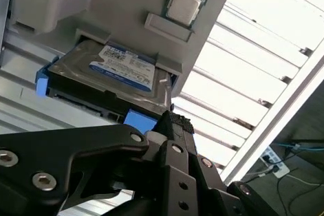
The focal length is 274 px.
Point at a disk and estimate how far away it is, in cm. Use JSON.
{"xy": [120, 66], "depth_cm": 26.7}
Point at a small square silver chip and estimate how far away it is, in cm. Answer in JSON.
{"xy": [183, 6], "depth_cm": 30.1}
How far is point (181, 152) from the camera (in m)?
0.123
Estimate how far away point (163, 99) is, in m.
0.243
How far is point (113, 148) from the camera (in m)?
0.100
